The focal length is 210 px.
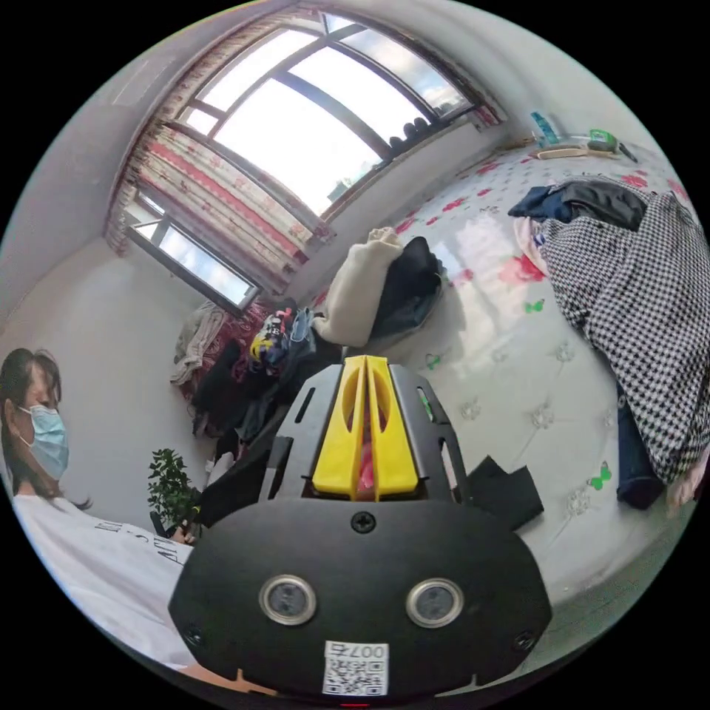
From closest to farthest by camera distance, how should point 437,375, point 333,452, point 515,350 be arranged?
point 333,452 < point 515,350 < point 437,375

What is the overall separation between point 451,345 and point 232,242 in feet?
5.55

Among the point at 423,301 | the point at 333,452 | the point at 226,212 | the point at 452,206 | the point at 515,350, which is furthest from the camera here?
the point at 226,212

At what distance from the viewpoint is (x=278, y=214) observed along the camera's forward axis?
119.3 cm

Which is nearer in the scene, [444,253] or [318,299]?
[444,253]

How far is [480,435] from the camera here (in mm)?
252

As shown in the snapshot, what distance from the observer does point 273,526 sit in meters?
0.04

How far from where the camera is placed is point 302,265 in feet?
4.72

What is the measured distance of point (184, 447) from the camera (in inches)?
39.05

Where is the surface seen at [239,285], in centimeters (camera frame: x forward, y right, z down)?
(161.3, -105.3, -66.9)

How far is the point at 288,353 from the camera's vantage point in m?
0.61

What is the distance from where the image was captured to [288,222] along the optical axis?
1.23m

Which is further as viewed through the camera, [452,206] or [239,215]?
[239,215]

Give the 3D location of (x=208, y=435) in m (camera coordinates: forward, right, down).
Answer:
(1.139, -0.999, 0.500)

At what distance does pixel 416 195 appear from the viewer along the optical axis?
1150 mm

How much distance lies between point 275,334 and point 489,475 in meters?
0.60

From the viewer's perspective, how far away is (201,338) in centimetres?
114.0

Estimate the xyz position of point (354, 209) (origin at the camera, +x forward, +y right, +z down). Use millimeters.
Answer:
(1218, -18, -1045)

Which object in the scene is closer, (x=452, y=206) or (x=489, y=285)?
(x=489, y=285)

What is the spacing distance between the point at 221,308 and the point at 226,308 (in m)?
0.04

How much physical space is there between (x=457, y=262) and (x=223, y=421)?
1034 millimetres

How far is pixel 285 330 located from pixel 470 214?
82.0cm

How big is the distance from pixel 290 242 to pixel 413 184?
977mm
